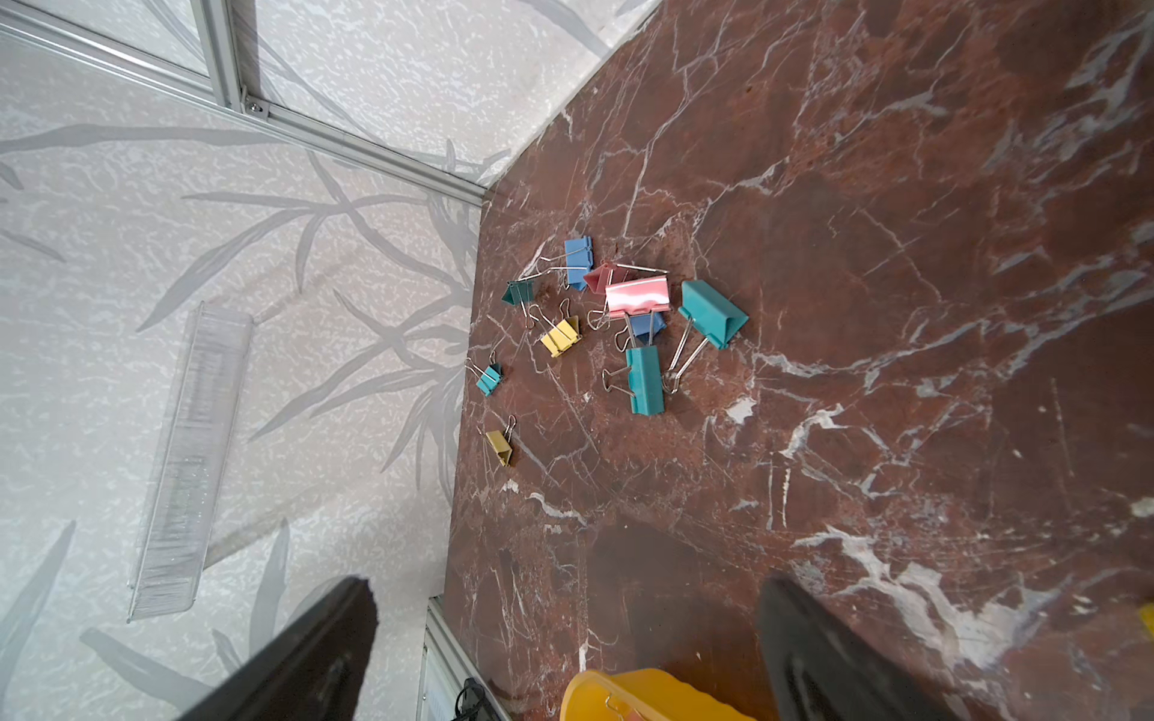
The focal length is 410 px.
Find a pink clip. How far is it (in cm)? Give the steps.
Location: (639, 296)
Edge pixels: (606, 302), (668, 292)
Size in the image = √((668 - 606)² + (302 - 292)²) = 63 px
Actual size ≈ 5.1 cm
Distance = focal length · actual size / size in the image = 410 · 5.1 / 63 = 33.2 cm
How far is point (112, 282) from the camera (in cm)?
54.8
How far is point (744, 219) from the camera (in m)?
0.287
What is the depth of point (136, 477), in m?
0.555
